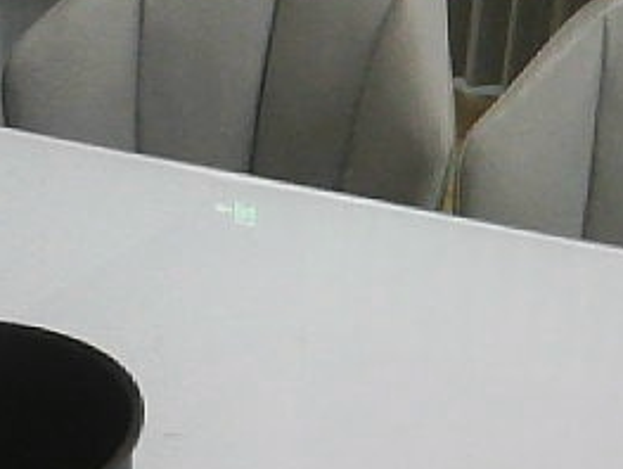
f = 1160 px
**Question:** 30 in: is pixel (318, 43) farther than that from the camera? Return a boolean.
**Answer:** true

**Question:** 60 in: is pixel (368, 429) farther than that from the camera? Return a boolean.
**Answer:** false

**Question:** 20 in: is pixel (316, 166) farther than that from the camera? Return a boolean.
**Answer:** true

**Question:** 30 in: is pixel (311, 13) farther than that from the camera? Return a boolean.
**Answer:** true

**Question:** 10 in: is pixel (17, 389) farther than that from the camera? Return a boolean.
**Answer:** true

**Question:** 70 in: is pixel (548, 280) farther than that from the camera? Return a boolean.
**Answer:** false

